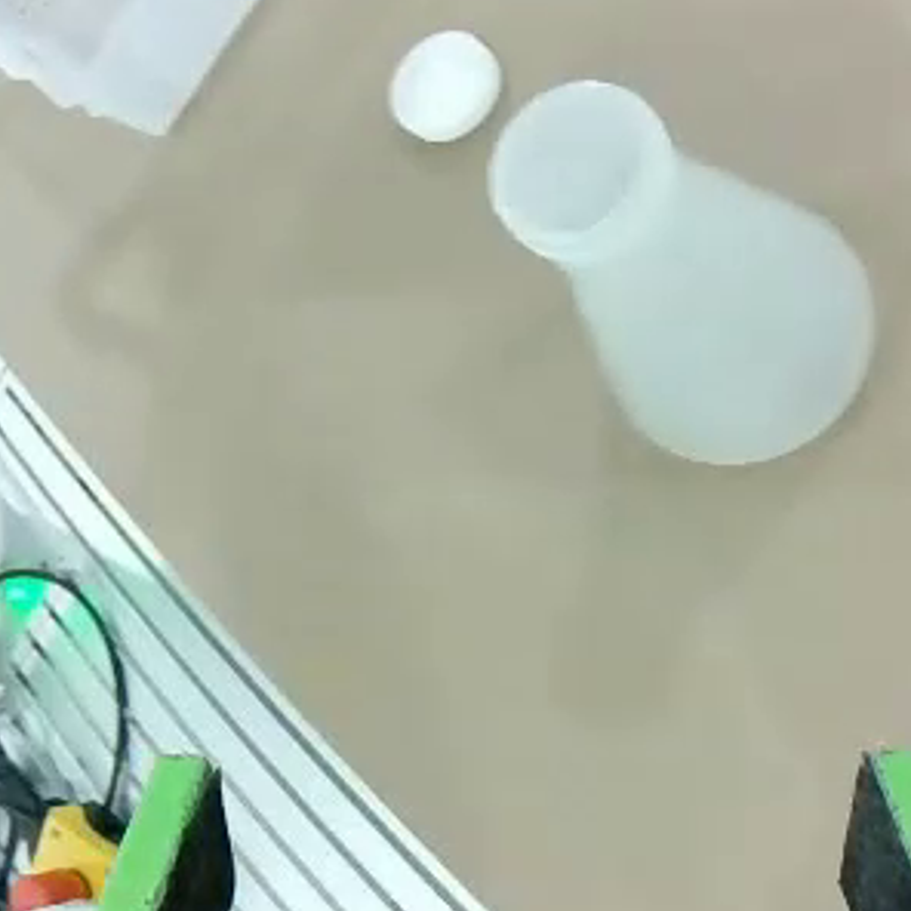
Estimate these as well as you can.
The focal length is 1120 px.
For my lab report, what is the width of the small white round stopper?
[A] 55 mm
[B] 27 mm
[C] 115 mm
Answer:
A
